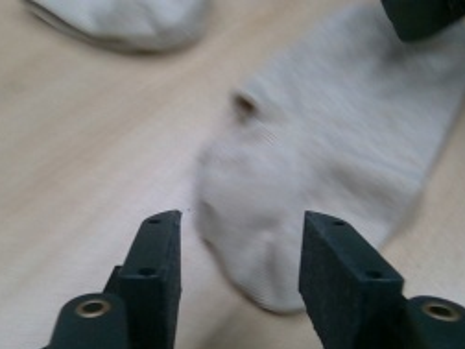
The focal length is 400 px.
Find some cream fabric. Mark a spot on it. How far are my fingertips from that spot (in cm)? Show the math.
Where the fingertips would meet: pixel (237, 248), depth: about 11.4 cm
Cream fabric: pixel (329, 143), depth: about 16.1 cm
Ahead = object depth - fingertip depth = 16.1 - 11.4 = 4.7 cm
Right of the fingertips: about 4.1 cm
Down from the fingertips: about -3.9 cm
Straight-line distance = sqrt(ahead^2 + right^2 + down^2) = sqrt(4.7^2 + 4.1^2 + (-3.9)^2) = 7.4 cm
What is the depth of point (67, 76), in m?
0.189
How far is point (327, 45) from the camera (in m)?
0.191
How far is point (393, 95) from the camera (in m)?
0.183
